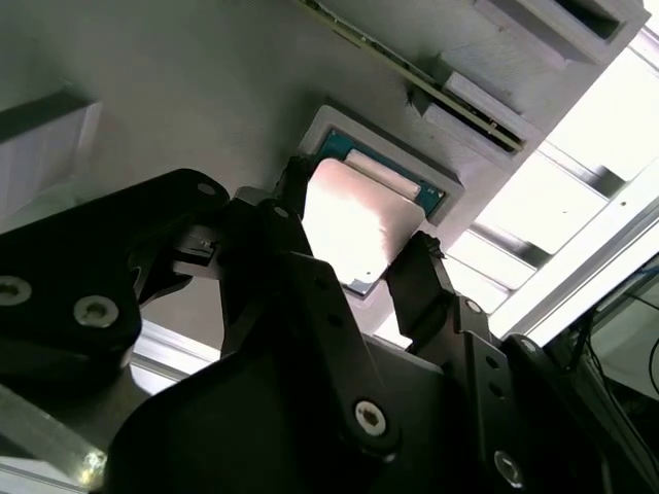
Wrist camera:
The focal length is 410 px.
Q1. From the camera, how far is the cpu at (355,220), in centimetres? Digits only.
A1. 14.6

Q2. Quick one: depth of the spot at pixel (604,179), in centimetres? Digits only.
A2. 15.8

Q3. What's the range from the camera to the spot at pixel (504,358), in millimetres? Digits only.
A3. 96

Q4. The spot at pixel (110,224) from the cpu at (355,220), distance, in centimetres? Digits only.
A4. 8.4

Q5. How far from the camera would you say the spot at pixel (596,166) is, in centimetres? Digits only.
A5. 15.5

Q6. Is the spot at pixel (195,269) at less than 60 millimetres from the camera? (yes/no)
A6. No

